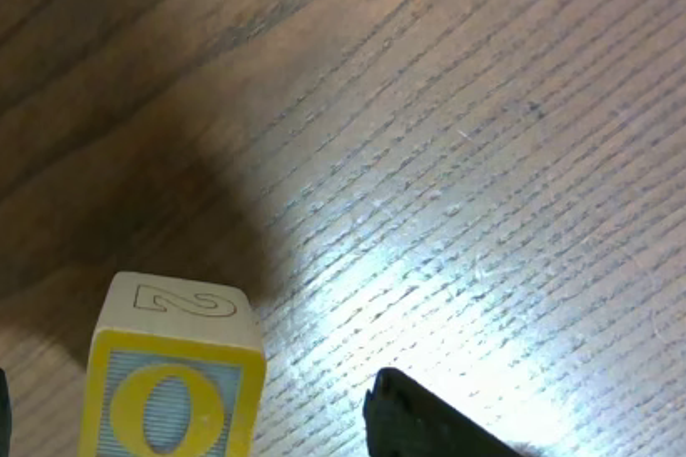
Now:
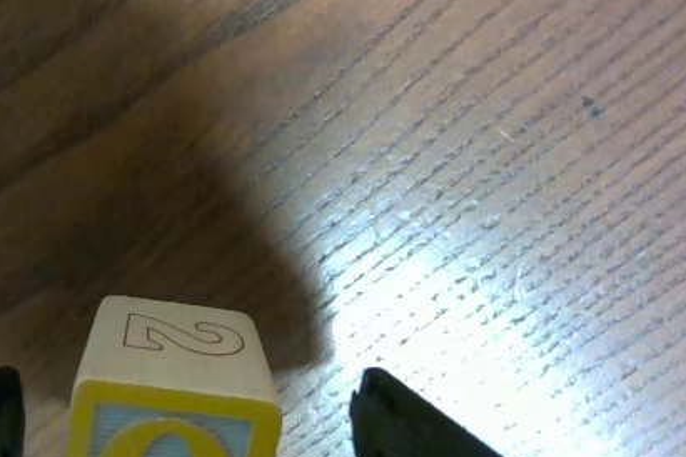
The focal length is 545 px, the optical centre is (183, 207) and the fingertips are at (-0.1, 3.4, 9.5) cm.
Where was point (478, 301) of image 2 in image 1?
[443, 279]
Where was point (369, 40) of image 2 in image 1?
[345, 53]
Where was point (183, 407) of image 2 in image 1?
[184, 354]
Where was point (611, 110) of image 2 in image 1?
[554, 114]
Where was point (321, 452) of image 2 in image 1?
[306, 415]
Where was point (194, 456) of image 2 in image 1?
[193, 397]
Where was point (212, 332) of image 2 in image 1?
[209, 300]
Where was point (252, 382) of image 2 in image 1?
[243, 337]
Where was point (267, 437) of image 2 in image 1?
[254, 381]
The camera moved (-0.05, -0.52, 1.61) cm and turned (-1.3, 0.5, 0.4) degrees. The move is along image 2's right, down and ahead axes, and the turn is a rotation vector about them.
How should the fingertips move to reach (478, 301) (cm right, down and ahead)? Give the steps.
In image 1: (443, 279)
Lens distortion: small
Corrected for the turn = (443, 279) rotated by (1.3, -0.5, -0.4) degrees = (437, 264)
Shift in x = 437 − 478 = -41 px
Pixels from centre = 437 − 183 = 254 px
Depth = (focal length × move right − pixels from centre × move ahead) ÷ shift = (545 × (-0.05) − 254 × 1.61) ÷ (-41) = (-27.25 − 408.94) ÷ (-41) = -436.19 ÷ (-41) = 10.6 cm
Right of the camera = (x − centre x) × depth ÷ focal length = (478 − 183) × 10.6 ÷ 545 = 5.7 cm
Down from the camera = (y − centre y) × depth ÷ focal length = (301 − 207) × 10.6 ÷ 545 = 1.8 cm
Offset = (right, down, depth) − fingertips = (5.7, 1.8, 10.6) − (-0.1, 3.4, 9.5) = (5.8, -1.6, 1.1) cm
Between the fingers? no
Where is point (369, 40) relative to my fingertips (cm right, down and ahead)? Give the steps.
In image 1: (345, 53)
Lens distortion: small
Corrected for the turn = (345, 53) rotated by (1.3, -0.5, -0.4) degrees = (340, 39)
Shift in x = 340 − 369 = -29 px
Pixels from centre = 340 − 183 = 157 px
Depth = (focal length × move right − pixels from centre × move ahead) ÷ shift = (545 × (-0.05) − 157 × 1.61) ÷ (-29) = (-27.25 − 252.77) ÷ (-29) = -280.02 ÷ (-29) = 9.7 cm
Right of the camera = (x − centre x) × depth ÷ focal length = (369 − 183) × 9.7 ÷ 545 = 3.3 cm
Down from the camera = (y − centre y) × depth ÷ focal length = (40 − 207) × 9.7 ÷ 545 = -3.0 cm
Offset = (right, down, depth) − fingertips = (3.3, -3.0, 9.7) − (-0.1, 3.4, 9.5) = (3.4, -6.4, 0.2) cm
Between the fingers? no
